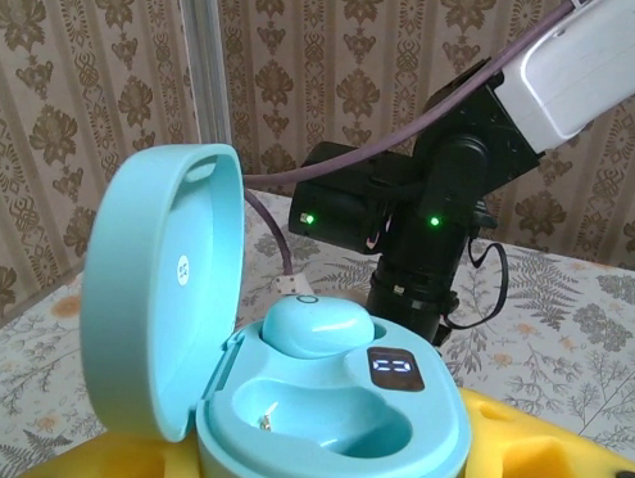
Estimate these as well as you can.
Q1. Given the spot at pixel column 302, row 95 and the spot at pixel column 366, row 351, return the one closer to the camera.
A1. the spot at pixel column 366, row 351

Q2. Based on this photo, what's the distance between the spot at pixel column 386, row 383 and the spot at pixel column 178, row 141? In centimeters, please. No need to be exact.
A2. 80 centimeters

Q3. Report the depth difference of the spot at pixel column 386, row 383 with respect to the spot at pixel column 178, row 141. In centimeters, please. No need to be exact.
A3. -74 centimeters

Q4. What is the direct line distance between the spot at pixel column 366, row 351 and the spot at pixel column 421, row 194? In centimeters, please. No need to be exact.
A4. 24 centimeters

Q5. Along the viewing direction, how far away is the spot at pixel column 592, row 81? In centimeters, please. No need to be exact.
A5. 27 centimeters

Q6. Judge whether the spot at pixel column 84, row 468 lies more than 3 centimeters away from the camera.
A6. yes

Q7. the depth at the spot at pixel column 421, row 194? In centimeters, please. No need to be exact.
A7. 31 centimeters

